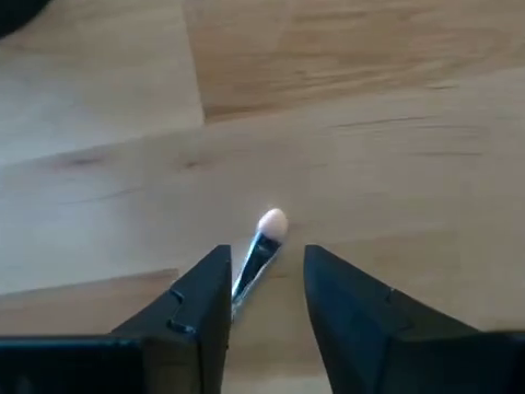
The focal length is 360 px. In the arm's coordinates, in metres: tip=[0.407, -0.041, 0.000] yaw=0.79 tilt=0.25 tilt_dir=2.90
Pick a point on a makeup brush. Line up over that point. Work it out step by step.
Makeup brush: pixel (272, 224)
Going straight down, the gripper lands at: (274, 253)
Error right in the image ≈ -0.001 m
Error up in the image ≈ 0.008 m
Image right, in the arm's axes = (cos(yaw), sin(yaw)) = (cos(0.79), sin(0.79)) = (0.704, 0.710)
Image up, in the arm's axes = (-sin(yaw), cos(yaw)) = (-0.710, 0.704)
Move = error right * image right + error up * image up = -0.001 * (0.704, 0.710) + 0.008 * (-0.710, 0.704) = (-0.006, 0.005) m
Goal = tip + move = (0.407, -0.041) + (-0.006, 0.005) = (0.401, -0.036) m
Length of the move = sqrt((-0.006)^2 + 0.005^2) = 0.008 m
Lined up to begin with (within 0.02 m)? 0.008 < 0.02, so yes
